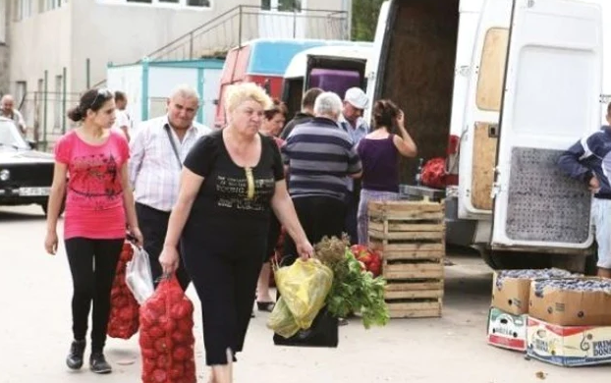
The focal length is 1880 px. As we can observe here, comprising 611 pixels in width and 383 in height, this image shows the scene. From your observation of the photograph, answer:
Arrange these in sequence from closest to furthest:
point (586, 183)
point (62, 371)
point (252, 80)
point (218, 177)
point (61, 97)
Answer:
point (218, 177)
point (62, 371)
point (586, 183)
point (252, 80)
point (61, 97)

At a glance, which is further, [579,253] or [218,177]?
[579,253]

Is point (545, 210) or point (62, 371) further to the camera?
point (545, 210)

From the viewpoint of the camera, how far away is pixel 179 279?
12036 millimetres

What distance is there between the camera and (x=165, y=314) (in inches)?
397

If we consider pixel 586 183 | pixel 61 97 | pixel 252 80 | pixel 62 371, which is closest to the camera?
pixel 62 371

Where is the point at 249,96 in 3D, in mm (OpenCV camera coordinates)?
(-308, -517, 10227)

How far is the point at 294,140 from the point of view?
14947 millimetres

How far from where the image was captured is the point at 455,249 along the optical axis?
2312 centimetres

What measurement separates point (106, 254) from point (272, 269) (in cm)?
449

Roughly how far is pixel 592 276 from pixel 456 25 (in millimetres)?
4761

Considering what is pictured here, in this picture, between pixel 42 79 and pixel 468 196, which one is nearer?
pixel 468 196

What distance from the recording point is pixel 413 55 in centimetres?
1920

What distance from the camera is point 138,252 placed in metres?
11.9

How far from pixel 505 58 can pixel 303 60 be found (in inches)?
450

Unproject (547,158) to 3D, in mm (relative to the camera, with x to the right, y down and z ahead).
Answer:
(1963, -267, 15211)

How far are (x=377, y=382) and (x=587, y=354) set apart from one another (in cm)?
171

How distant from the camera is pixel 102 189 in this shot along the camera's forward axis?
1190 centimetres

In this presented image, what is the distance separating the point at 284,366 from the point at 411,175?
7604 millimetres

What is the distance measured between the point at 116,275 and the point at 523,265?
545cm

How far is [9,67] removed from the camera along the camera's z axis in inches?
2363

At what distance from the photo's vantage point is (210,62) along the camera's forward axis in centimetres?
4034

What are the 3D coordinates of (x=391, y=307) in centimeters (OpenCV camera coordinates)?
(72, 97, 1567)
